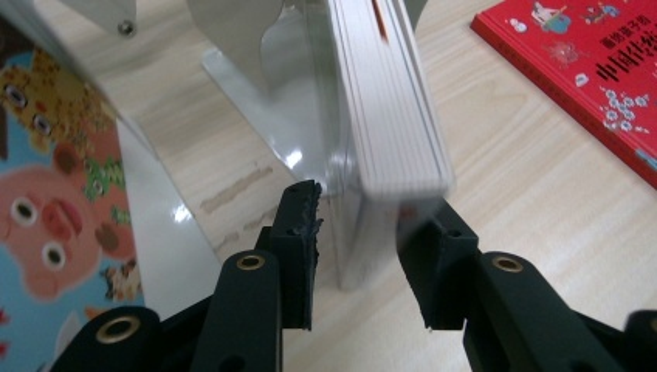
what's the real distance the surface at (x=337, y=281) to the surface at (x=137, y=152)
Give it in cm.
13.9
what is distance of the surface at (x=76, y=251) to the camera
Give it in cm.
13.2
What's the depth of the surface at (x=481, y=321) in this frame (cm)?
7.0
What's the camera's distance to the surface at (x=137, y=152) (cm)?
19.8
How far does the surface at (x=560, y=104) lie from the point of view of this shot (cm)?
22.9
Any idea how far the surface at (x=76, y=251) is from the surface at (x=299, y=92) (cm)?
14.9
Find the distance between the surface at (x=299, y=92) and the camera. Give it in cm.
22.2
Guess how far the surface at (x=416, y=338) is from the lens. Give it in cm.
16.6
